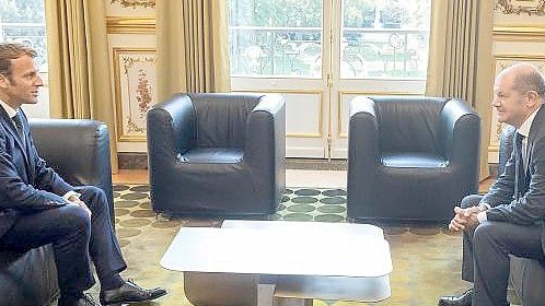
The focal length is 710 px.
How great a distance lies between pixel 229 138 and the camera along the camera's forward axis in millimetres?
4479

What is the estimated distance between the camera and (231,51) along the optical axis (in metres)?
5.38

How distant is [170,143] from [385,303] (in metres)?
1.60

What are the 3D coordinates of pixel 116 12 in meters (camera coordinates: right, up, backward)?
(-1.14, 1.03, -5.22)

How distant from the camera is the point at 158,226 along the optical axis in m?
4.08

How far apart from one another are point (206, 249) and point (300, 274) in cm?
46

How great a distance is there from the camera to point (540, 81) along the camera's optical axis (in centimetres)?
266

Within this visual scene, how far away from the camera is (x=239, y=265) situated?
8.82 feet

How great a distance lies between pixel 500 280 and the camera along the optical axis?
2.66m

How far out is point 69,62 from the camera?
16.9 feet

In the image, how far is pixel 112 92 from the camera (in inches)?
207

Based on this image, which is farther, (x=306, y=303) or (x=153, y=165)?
(x=153, y=165)

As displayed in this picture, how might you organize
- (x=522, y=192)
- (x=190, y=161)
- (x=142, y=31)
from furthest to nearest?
(x=142, y=31) → (x=190, y=161) → (x=522, y=192)

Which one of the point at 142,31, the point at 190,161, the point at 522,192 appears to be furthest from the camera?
the point at 142,31

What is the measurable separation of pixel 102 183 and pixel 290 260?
1252mm

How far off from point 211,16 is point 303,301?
2.73 m

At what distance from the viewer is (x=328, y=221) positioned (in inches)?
163

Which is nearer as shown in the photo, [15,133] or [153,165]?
[15,133]

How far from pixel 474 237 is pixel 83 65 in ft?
11.0

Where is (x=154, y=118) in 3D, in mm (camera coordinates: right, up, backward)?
(-667, 195, -4044)

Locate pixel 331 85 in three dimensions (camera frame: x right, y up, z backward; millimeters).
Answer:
(442, 508, -5351)

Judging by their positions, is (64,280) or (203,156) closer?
(64,280)

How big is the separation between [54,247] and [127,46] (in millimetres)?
2695
